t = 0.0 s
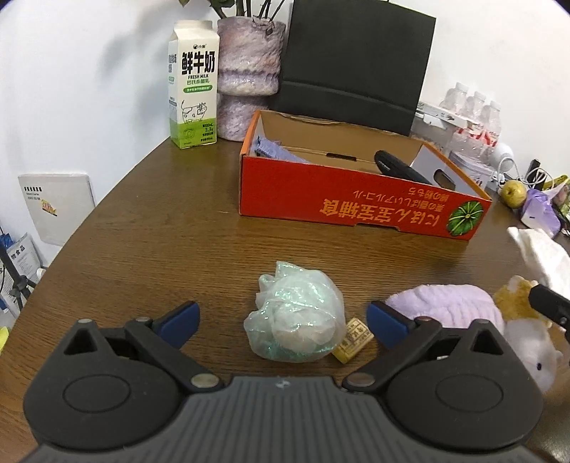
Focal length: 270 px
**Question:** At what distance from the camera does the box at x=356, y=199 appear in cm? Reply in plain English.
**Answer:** 27.2 centimeters.

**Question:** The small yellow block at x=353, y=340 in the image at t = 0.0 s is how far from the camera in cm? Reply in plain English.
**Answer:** It's 17.0 centimeters away.

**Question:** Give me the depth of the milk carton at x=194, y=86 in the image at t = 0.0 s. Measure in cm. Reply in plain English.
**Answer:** Its depth is about 36.6 centimeters.

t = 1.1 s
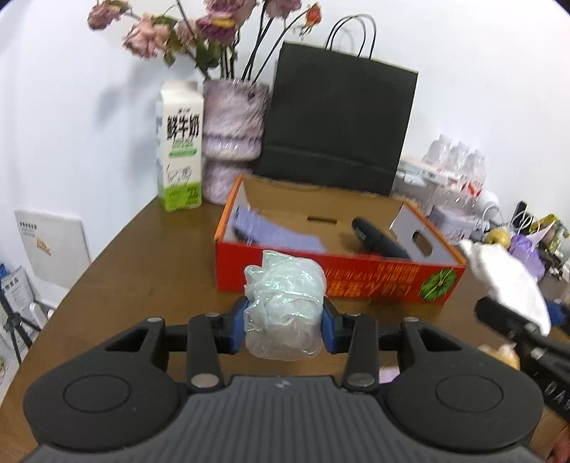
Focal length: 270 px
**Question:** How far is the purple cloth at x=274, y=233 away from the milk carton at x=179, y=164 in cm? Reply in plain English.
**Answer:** About 20.8 centimeters.

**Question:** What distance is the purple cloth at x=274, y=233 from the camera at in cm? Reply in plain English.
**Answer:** 38.8 centimeters, roughly.

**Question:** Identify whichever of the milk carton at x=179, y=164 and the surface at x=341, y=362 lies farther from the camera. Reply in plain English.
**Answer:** It's the milk carton at x=179, y=164.

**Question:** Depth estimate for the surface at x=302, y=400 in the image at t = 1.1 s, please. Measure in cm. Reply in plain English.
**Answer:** Roughly 5.2 centimeters from the viewpoint.

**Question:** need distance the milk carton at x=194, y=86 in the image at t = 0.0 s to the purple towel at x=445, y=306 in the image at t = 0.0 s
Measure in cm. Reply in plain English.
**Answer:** Somewhere around 44.5 centimeters.

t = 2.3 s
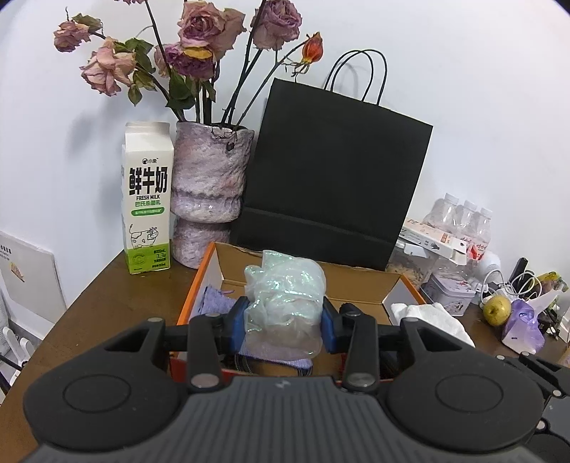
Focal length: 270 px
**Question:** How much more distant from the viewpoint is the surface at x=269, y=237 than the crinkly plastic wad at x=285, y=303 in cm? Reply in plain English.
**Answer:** The surface at x=269, y=237 is 28.6 centimeters farther back.

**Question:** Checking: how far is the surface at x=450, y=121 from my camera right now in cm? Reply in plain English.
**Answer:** I'd estimate 43.1 centimeters.

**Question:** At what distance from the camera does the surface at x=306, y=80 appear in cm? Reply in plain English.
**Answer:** I'd estimate 41.2 centimeters.

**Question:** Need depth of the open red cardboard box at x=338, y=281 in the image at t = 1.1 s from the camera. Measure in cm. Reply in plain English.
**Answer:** Around 29.4 centimeters.

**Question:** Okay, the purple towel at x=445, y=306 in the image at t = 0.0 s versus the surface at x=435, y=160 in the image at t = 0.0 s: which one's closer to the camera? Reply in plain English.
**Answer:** The closer one is the purple towel at x=445, y=306 in the image at t = 0.0 s.

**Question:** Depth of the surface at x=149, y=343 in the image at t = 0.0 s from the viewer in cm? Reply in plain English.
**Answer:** Maybe 7.4 centimeters.

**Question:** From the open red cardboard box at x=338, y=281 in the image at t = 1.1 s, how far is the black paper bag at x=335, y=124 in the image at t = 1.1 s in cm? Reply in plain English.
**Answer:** It's about 28.6 centimeters.

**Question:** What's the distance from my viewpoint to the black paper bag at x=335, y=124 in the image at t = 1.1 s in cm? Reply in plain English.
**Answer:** It's roughly 43.3 centimeters from the lens.

